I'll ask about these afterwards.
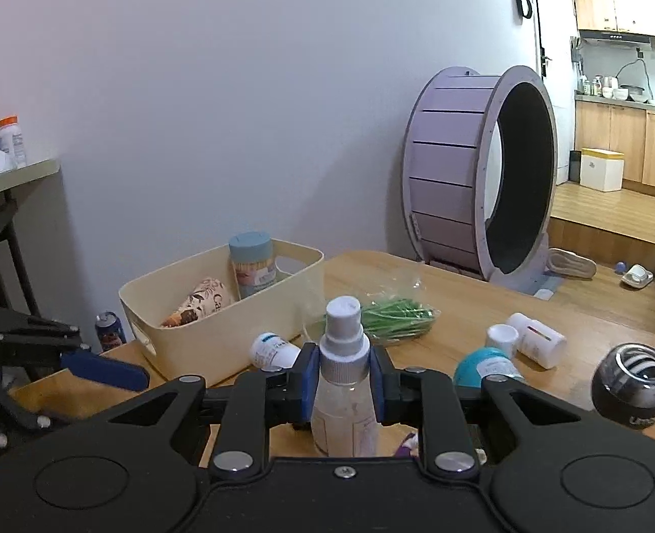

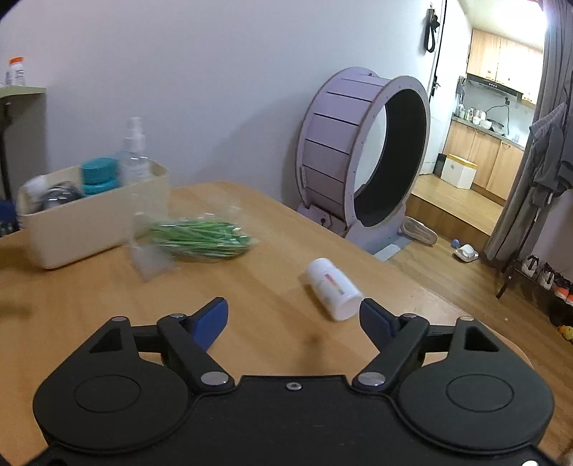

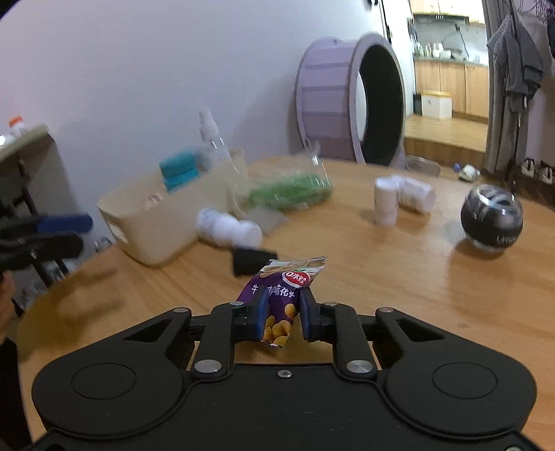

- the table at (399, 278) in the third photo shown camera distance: 8.1 inches
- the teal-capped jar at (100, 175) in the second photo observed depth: 8.9 inches
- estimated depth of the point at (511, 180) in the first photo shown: 63.5 inches
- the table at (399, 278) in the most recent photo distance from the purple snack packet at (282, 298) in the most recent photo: 4.8 inches
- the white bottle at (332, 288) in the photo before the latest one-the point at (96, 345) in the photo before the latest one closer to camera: The point at (96, 345) in the photo before the latest one
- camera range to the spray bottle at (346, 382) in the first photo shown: 5.6 inches
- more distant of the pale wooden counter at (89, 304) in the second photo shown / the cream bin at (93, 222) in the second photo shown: The cream bin
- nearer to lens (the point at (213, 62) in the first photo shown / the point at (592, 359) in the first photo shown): The point at (592, 359) in the first photo shown
